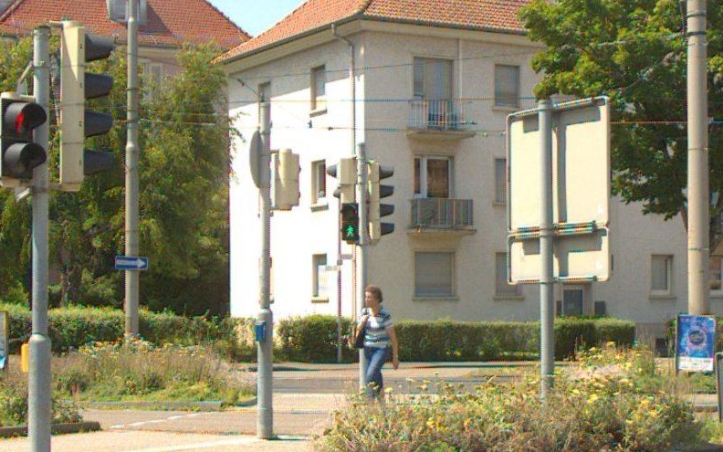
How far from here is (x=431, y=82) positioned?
46730 mm

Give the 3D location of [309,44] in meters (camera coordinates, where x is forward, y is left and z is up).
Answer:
(48.14, 1.70, 5.60)

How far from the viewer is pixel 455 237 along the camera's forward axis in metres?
46.7

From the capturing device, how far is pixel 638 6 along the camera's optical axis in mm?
35055

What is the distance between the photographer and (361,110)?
4547 centimetres

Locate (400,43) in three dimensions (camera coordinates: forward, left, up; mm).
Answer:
(46089, -1199, 5389)

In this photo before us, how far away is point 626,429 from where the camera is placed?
14478 mm

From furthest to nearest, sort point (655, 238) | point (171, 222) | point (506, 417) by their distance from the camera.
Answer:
point (655, 238)
point (171, 222)
point (506, 417)

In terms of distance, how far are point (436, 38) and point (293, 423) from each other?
29.6m

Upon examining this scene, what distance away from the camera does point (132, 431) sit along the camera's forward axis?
16428 mm

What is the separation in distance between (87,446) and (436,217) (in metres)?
31.4

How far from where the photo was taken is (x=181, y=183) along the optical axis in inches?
1567

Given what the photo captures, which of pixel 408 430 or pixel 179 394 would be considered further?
pixel 179 394

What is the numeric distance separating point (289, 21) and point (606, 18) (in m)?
18.9

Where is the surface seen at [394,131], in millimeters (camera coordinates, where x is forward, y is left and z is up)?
(45843, -1032, 2791)

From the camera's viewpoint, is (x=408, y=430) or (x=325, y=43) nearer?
(x=408, y=430)

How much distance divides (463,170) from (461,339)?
22.6 ft

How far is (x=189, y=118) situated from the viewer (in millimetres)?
40490

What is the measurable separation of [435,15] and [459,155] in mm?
4261

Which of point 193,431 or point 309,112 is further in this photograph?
point 309,112

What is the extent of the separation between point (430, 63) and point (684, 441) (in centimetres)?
3249

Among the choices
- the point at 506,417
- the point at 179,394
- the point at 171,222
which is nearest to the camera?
the point at 506,417

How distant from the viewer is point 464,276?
46875mm
